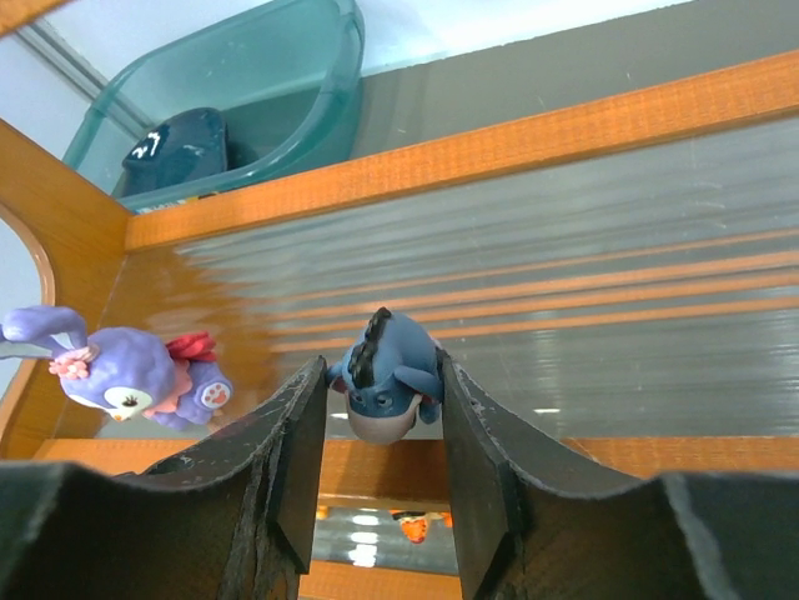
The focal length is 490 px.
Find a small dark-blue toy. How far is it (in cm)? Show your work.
Position in the image: (387, 375)
Endpoints: (363, 330), (415, 422)
Size in pixels = sqrt((415 - 363)^2 + (422 - 330)^2) = 106 px
True size: about 3.1 cm
Depth = focal length * true size / size in pixels = 490 * 3.1 / 106 = 14.3 cm
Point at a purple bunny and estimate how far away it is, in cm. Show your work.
Position in the image: (122, 371)
Endpoints: (106, 412), (122, 328)
Size in pixels = sqrt((122 - 106)^2 + (412 - 328)^2) = 86 px
True size: about 2.9 cm
Depth = focal length * true size / size in pixels = 490 * 2.9 / 86 = 16.5 cm
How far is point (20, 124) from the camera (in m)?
0.586
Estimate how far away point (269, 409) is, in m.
0.104
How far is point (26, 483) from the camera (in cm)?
3.3
